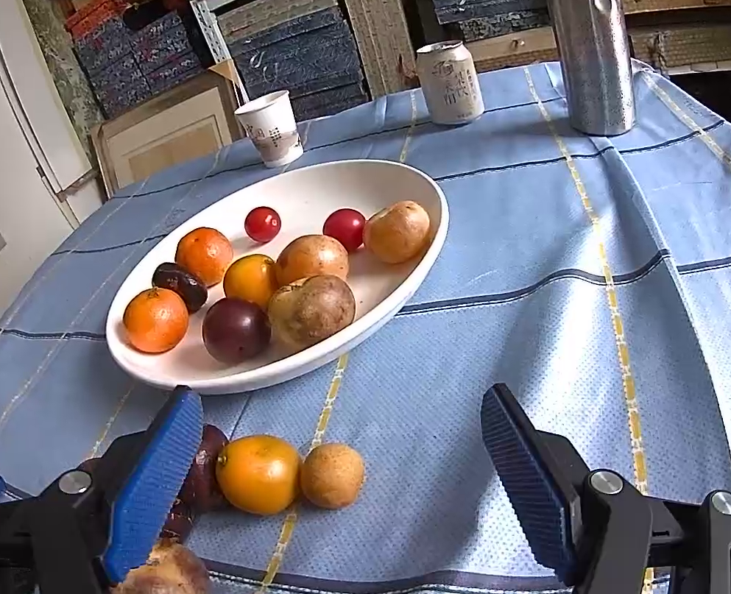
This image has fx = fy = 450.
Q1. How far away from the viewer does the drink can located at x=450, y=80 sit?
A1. Maybe 0.440 m.

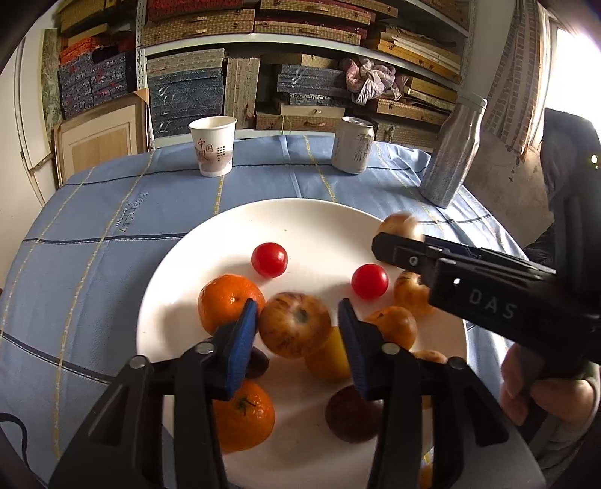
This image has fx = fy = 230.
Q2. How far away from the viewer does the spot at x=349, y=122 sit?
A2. Maybe 0.321 m.

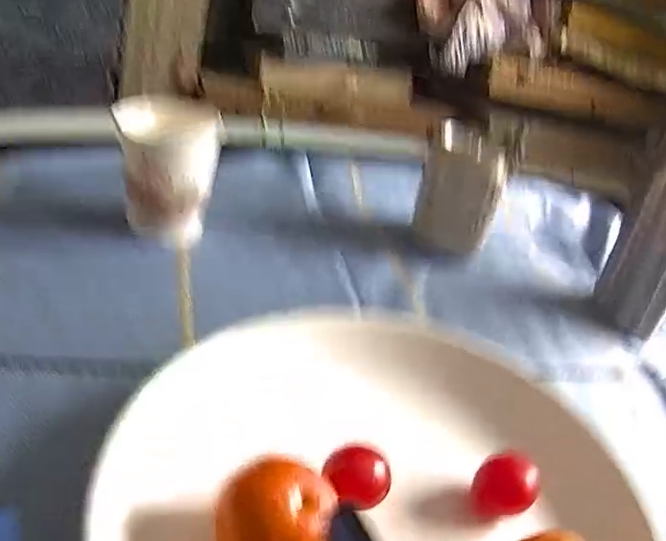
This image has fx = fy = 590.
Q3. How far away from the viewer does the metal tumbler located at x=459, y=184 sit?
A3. Maybe 0.442 m.

